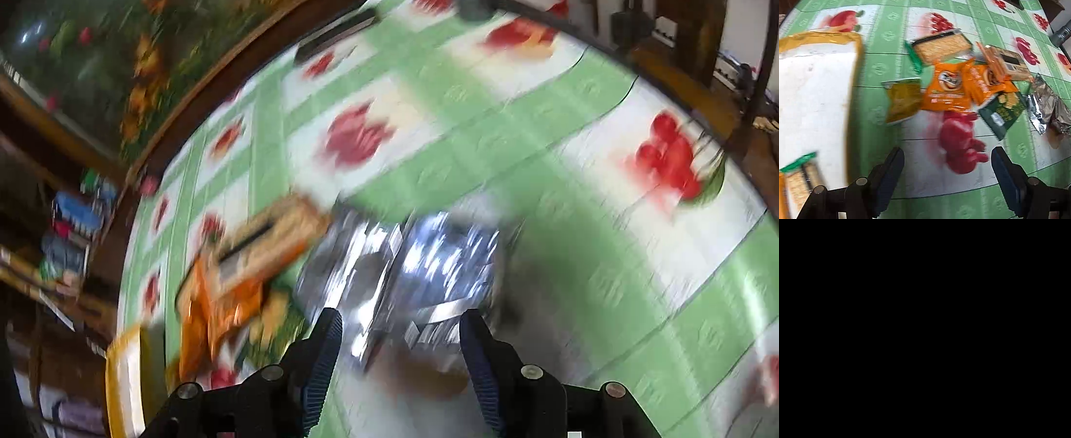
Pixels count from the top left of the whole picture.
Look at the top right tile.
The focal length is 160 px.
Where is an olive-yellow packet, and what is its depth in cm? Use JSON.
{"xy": [903, 100], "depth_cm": 16.7}
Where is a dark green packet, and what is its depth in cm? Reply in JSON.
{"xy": [1003, 108], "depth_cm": 22.5}
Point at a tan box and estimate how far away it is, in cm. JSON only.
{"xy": [1009, 62], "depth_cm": 22.9}
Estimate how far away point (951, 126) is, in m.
0.199
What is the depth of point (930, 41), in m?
0.220
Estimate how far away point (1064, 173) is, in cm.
23.0
